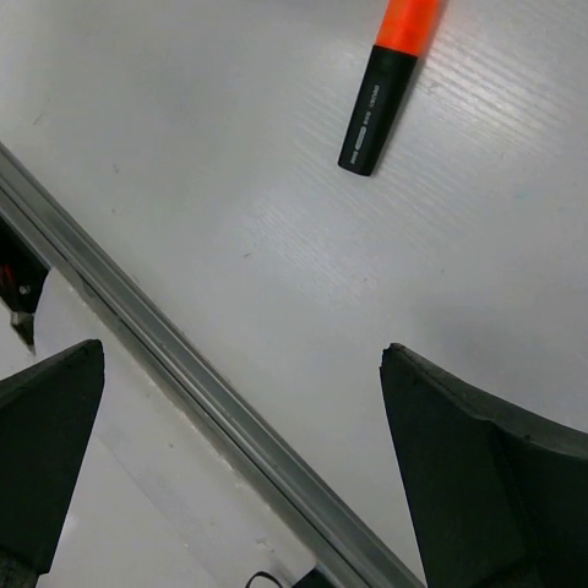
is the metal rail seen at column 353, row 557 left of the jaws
No
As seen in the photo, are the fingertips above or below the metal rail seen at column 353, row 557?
Above
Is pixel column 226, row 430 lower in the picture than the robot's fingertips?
Yes
